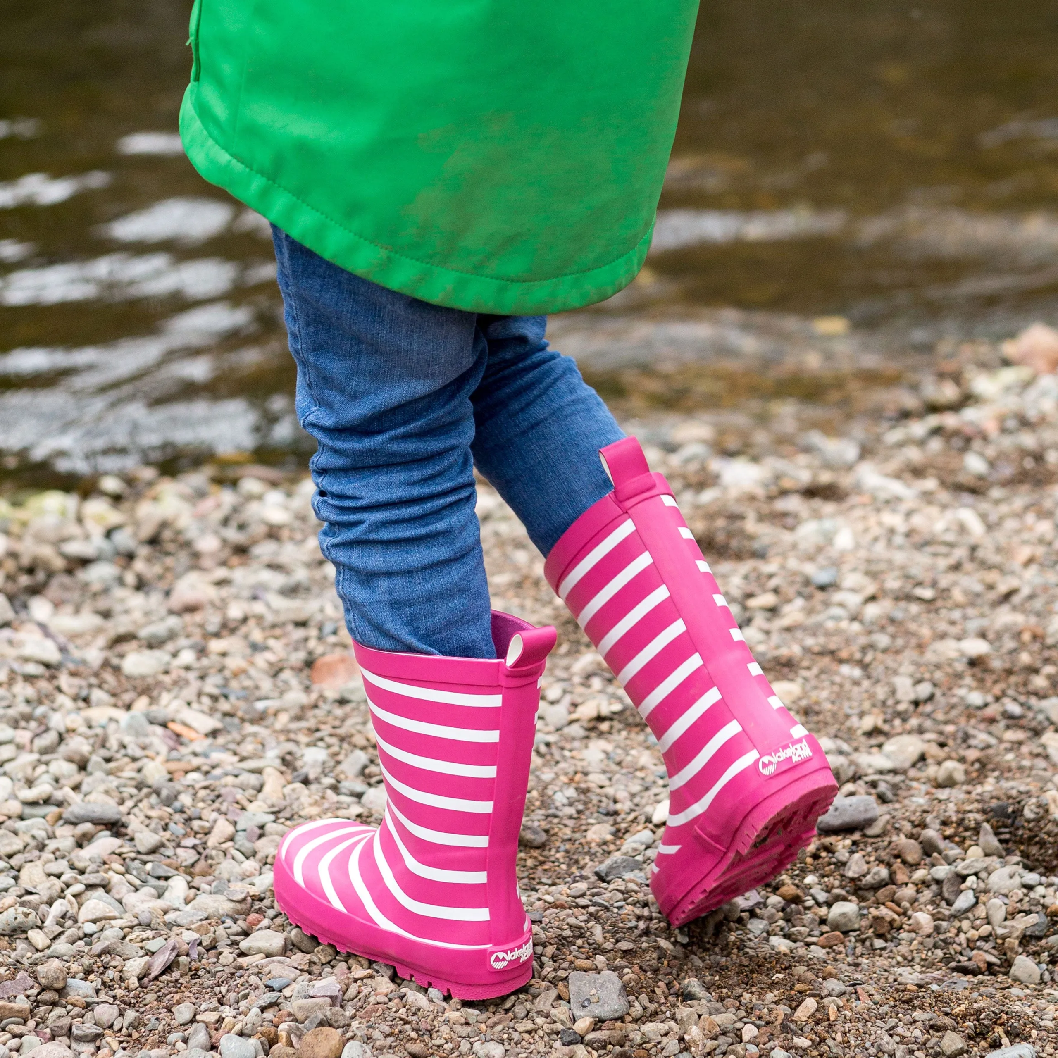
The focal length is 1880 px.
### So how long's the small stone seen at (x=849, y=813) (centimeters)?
3.7 centimetres or so.

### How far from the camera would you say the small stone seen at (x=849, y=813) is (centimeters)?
Roughly 107.4 centimetres from the viewpoint.

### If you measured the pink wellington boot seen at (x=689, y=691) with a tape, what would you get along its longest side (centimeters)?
Somewhere around 22.4 centimetres.

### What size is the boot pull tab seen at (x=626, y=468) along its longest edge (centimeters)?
About 2.8 centimetres.

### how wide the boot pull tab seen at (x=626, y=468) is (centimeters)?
2.0 centimetres

